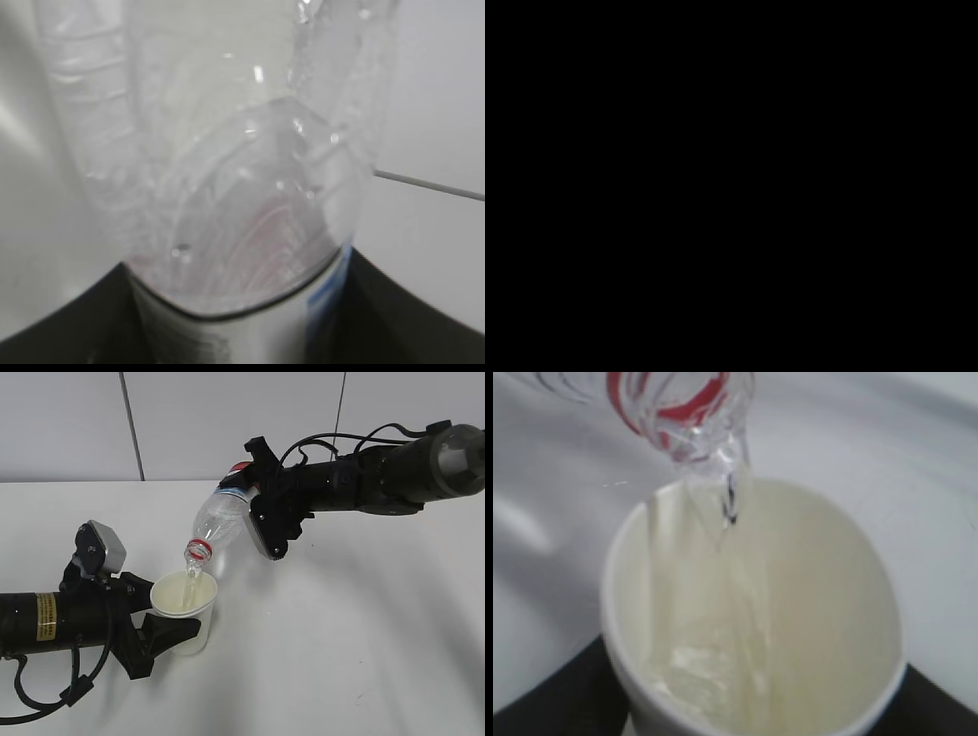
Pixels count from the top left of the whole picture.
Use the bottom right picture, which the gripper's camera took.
Question: What is the distance between the camera and point x=909, y=538, in centimeters?
Answer: 24.9 centimeters.

Question: Could you tell me how far apart point x=896, y=735 and point x=909, y=538 really are, in centimeters?
Answer: 18.1 centimeters.

Question: How far back from the lens is point x=933, y=525, in centimeters?
Answer: 25.9 centimeters.

Question: Tell me how much more distant point x=514, y=550 is than point x=625, y=690. Give it in centimeters.
Answer: 8.7 centimeters.

Question: What distance is point x=938, y=712 from the camera at, in centimeters?
Answer: 7.9 centimeters.

